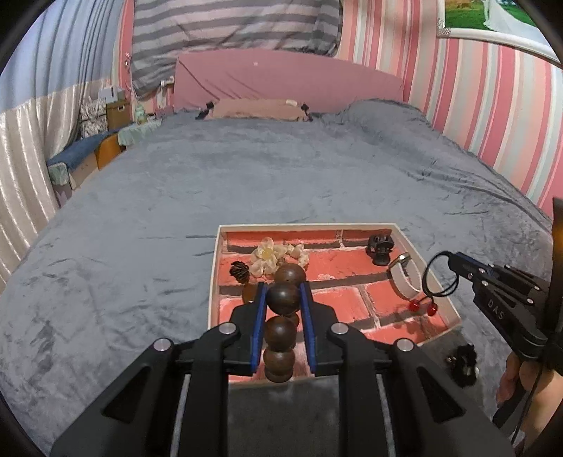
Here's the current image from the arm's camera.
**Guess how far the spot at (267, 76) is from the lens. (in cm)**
Approximately 138.9 cm

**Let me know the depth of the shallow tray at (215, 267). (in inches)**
Approximately 10.9 in

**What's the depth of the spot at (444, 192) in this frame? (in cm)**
Approximately 58.5 cm

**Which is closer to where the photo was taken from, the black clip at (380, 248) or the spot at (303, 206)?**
The black clip at (380, 248)

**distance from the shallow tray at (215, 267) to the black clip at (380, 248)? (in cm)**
Approximately 26.3 cm

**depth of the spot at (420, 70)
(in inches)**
Approximately 47.5 in

